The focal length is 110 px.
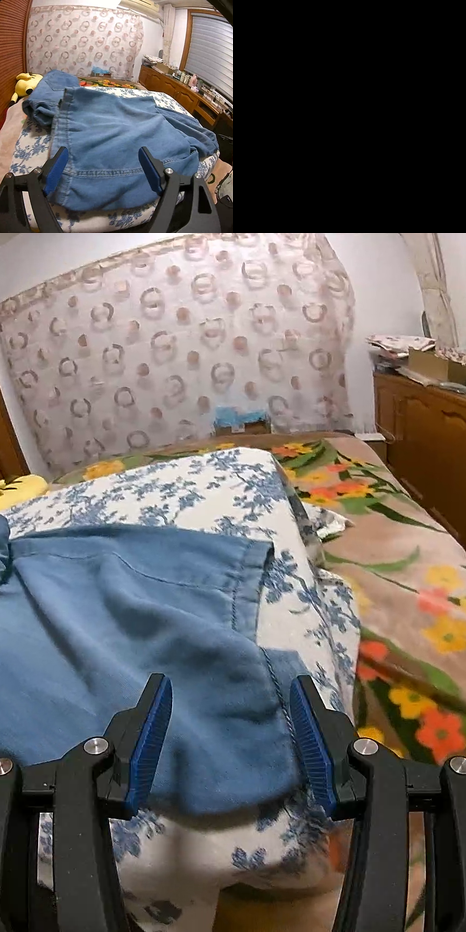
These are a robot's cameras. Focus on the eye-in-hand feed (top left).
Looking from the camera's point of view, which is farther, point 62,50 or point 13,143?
point 62,50

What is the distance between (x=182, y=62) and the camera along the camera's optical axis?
1.570 m

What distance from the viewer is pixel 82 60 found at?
1711 mm

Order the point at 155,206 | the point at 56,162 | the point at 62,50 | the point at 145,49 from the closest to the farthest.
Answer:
1. the point at 56,162
2. the point at 155,206
3. the point at 62,50
4. the point at 145,49

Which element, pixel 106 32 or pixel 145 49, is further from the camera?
pixel 145 49

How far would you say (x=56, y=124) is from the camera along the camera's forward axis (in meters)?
0.165

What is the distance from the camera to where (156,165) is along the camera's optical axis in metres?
0.081

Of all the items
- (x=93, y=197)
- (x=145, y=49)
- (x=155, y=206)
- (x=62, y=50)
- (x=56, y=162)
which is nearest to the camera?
(x=56, y=162)

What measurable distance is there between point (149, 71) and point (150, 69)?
4.5cm

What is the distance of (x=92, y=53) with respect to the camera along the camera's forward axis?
170.0 centimetres

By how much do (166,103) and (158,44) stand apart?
7.059 ft

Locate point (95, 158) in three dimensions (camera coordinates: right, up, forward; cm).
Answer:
(-2.9, -6.1, 15.3)

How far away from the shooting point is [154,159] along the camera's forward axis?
0.088 metres

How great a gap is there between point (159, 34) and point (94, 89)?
2352 mm

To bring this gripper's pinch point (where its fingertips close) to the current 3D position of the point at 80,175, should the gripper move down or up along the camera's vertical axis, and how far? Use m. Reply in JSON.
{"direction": "down", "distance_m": 0.035}

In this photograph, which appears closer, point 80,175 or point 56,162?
point 56,162

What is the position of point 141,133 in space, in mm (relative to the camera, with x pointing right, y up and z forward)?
(51, -34, 220)

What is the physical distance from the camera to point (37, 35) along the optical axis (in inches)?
44.41

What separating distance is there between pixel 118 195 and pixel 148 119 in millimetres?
200

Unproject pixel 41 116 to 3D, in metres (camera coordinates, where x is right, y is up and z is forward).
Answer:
(-0.149, 0.002, 0.184)

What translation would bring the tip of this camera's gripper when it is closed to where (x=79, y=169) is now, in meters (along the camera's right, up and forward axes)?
(-0.033, -0.031, 0.001)

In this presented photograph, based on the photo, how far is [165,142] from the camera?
20.7 centimetres

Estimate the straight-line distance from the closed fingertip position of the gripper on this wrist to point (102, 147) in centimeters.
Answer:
4.9

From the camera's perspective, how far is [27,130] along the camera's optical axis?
0.190 metres

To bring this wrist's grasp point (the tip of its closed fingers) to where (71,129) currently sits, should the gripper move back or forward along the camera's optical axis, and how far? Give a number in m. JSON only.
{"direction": "forward", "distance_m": 0.045}

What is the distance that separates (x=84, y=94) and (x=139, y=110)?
0.504 ft

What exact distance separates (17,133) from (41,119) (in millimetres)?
429
